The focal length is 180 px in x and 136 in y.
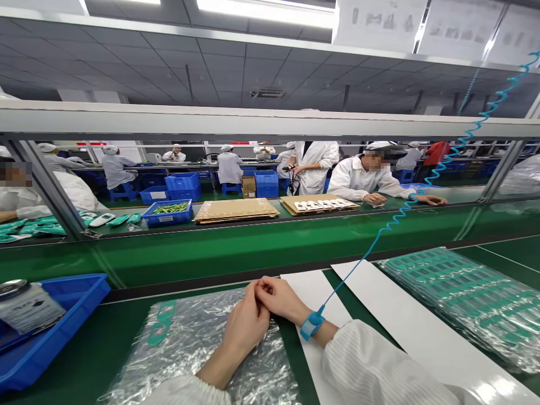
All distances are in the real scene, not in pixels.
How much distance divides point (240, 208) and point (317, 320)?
28.45 inches

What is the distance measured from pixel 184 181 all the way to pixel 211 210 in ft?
8.741

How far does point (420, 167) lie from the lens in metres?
5.373

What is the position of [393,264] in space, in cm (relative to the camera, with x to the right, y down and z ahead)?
(32.6, 21.9, 45.4)

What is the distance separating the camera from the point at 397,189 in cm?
117.9

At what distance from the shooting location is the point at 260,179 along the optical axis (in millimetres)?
3151

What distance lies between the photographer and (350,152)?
446.5 centimetres

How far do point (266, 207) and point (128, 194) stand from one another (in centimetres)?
418.8

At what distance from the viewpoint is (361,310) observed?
0.359m

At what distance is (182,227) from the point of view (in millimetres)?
814

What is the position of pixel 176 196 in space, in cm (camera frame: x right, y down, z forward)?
(-174.7, -14.6, 337.0)

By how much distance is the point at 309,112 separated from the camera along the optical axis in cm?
33.3

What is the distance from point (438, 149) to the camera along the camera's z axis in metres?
4.388

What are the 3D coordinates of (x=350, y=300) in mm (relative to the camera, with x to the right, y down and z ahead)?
(177, 286, 382)

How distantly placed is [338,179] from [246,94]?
4.424 meters

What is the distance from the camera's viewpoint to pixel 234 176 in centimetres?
342.7
